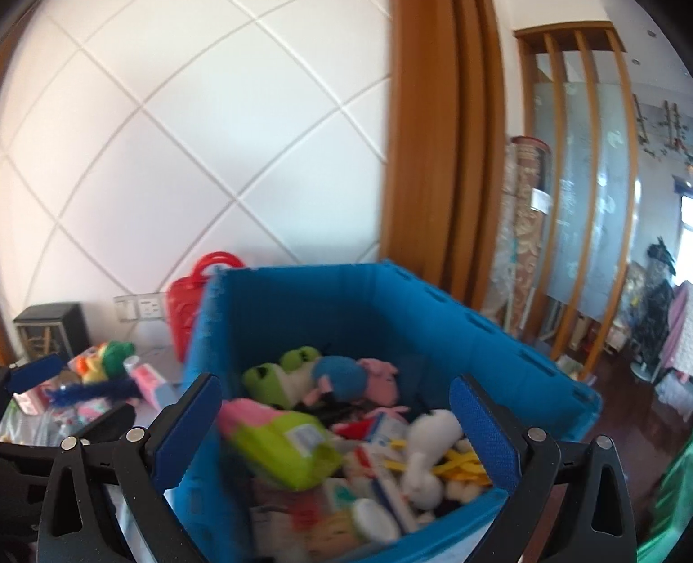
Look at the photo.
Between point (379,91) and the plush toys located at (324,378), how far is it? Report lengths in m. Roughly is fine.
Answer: approx. 0.85 m
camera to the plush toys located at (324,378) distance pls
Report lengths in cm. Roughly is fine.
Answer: approx. 51 cm
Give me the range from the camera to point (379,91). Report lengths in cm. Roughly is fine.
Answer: approx. 75 cm
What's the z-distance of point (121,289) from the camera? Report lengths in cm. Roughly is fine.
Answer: approx. 62 cm
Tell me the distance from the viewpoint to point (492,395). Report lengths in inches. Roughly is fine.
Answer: approx. 13 in
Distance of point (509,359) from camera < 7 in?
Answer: nope
